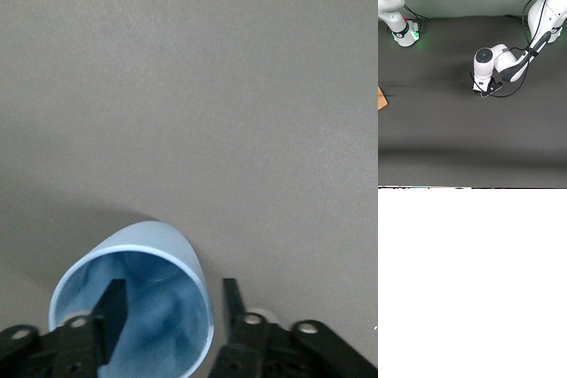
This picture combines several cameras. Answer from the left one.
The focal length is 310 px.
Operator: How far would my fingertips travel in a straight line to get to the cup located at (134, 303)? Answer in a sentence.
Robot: Distance is 2.0 inches.
